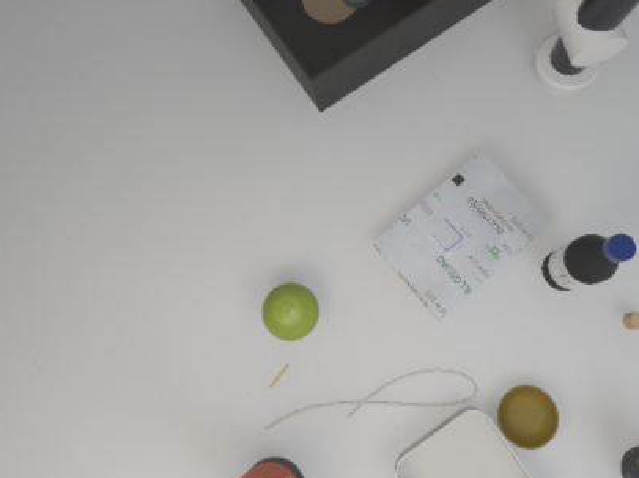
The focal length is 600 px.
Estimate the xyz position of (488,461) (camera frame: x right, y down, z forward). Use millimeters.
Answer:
(230, 299, 827)

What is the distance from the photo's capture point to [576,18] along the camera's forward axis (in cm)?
74.8

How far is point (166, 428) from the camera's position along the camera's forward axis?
34.99 inches

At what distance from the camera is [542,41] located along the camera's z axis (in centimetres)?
88.0

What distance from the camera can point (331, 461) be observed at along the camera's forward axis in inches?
33.65

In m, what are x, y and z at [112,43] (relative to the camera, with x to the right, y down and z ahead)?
(-0.345, -0.329, 0.999)

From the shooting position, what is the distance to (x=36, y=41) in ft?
3.33

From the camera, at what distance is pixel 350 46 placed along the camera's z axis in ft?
3.10

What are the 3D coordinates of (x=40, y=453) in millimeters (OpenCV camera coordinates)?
(-393, 300, 904)

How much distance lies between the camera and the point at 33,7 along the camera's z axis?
1027 millimetres

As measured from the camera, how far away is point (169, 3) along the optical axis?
99.9 cm

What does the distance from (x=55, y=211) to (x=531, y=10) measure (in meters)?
0.82

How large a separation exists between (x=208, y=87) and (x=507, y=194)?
502 mm

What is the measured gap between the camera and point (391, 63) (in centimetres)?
92.4
